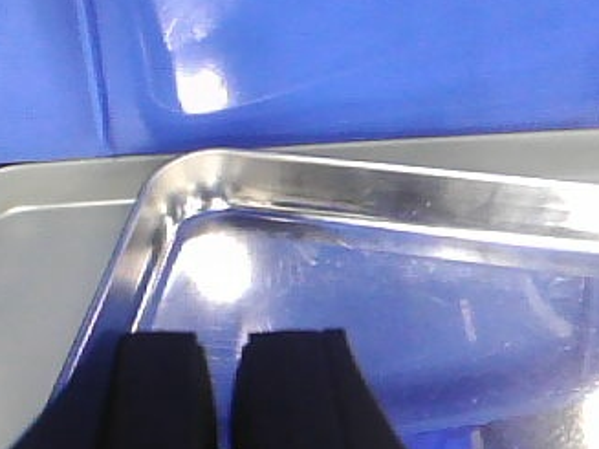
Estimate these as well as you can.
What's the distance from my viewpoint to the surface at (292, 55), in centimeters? It's about 29.6 cm away.
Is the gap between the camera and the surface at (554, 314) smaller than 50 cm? Yes.
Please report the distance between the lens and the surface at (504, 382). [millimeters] It's 271 mm away.
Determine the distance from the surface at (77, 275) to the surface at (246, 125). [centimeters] I'd say 7.9 cm.
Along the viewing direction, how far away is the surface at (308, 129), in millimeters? It's 323 mm away.
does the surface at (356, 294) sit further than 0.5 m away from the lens No.
